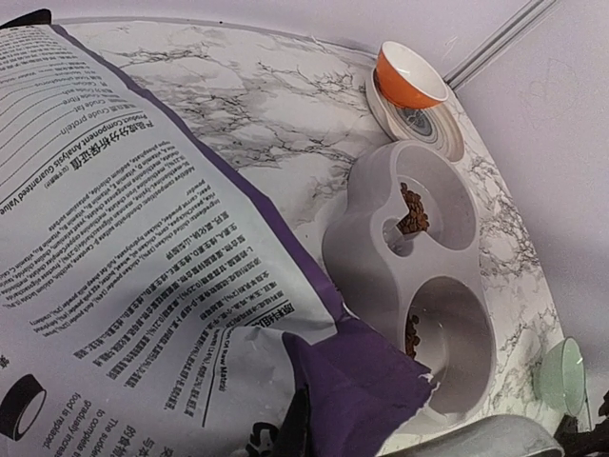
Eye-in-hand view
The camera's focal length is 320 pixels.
how far away is point x=271, y=106 from the camera in this shot
Answer in a sentence. Answer: The depth is 319 mm.
At what distance from the camera does point x=516, y=196 appear? Answer in a sentence. Answer: I'd say 579 mm.
Okay, point x=348, y=216 versus point x=528, y=49: which one's closer to the camera? Tell me briefly. Answer: Point x=348, y=216, by the look of it.
Point x=132, y=258 farther than point x=315, y=431 by? Answer in a sentence. Answer: It's 37 mm deeper.
What distance separates point x=271, y=106 from point x=348, y=216? Tell me briefly. Answer: Just about 146 mm.
please estimate depth for point x=542, y=418
Tell me briefly. Answer: 351 mm from the camera.
What distance is there between point x=315, y=431 and point x=528, y=49? Tell me briefly. Answer: roughly 768 mm
How far is it from point x=516, y=196 over to point x=542, y=418? Tell me briefly. Answer: About 436 mm, straight-line.
